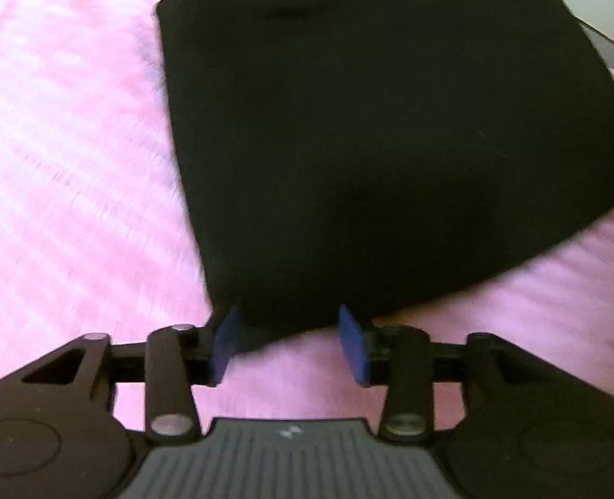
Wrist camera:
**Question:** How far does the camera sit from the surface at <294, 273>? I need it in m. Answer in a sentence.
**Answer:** It's 0.219 meters away.

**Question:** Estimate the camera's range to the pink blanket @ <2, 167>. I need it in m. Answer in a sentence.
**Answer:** The depth is 0.264 meters.

